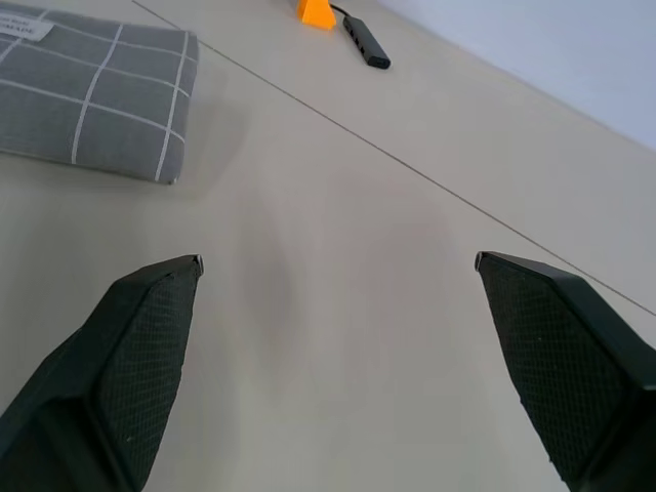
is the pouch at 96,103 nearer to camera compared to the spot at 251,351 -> No
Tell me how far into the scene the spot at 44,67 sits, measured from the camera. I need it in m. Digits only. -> 0.207
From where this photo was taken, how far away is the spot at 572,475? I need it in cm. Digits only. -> 6.6
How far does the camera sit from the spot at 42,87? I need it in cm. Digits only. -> 19.8
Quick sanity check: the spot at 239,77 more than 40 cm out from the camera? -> No
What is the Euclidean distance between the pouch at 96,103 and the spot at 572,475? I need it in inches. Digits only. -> 9.3
